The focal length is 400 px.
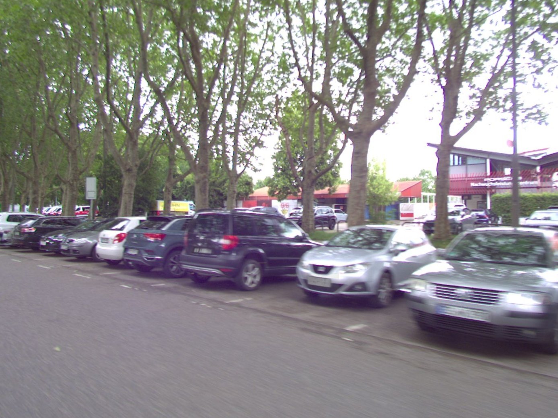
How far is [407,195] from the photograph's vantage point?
45.9 m

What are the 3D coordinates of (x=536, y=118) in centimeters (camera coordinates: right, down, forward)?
(1344, -462, 2061)

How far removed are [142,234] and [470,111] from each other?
18.4 m

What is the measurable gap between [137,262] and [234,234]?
3048mm

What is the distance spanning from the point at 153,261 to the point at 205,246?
6.65 ft

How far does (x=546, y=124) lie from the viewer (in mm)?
20250

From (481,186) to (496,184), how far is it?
4.28 feet

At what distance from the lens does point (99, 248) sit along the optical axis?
38.8 ft

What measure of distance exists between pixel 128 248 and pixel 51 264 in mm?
4584

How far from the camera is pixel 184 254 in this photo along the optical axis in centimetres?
869

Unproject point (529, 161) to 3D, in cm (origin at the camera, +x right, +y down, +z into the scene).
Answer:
(2181, -400, 3448)

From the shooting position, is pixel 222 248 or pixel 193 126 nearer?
pixel 222 248

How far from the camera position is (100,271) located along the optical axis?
11.3 m

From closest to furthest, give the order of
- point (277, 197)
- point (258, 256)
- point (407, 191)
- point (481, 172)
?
1. point (258, 256)
2. point (481, 172)
3. point (407, 191)
4. point (277, 197)

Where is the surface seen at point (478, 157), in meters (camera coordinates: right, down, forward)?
(18.89, -4.76, 37.53)

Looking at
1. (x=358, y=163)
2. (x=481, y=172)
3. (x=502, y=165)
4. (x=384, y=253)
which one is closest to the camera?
(x=384, y=253)

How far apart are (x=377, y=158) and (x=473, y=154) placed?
30.4 feet

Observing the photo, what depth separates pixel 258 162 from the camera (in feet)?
112

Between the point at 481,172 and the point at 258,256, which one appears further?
the point at 481,172

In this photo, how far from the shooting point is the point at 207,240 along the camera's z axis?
8.33 meters

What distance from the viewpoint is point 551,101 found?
755 inches

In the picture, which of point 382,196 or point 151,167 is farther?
point 382,196

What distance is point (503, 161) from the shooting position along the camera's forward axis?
37259mm
